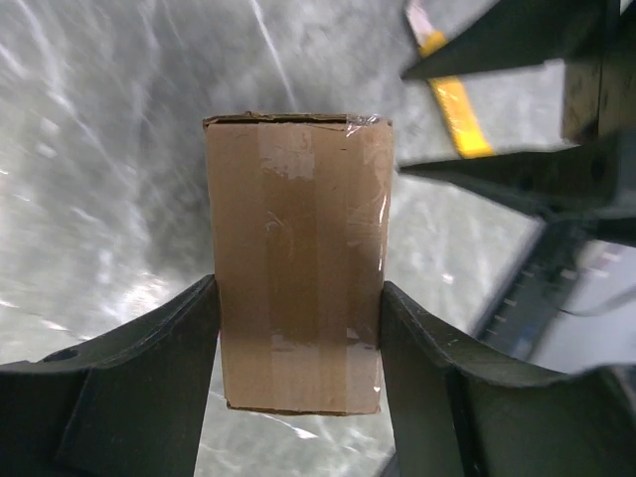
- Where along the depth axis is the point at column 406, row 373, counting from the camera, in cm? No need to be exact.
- Approximately 10 centimeters.
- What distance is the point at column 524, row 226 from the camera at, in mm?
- Approximately 396 millimeters.
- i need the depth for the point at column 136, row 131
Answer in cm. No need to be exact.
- Approximately 19 centimeters.
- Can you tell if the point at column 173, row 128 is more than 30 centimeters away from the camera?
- No.
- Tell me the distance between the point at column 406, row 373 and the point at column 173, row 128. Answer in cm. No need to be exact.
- Approximately 16 centimeters.
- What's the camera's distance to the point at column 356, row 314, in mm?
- Approximately 135 millimeters.
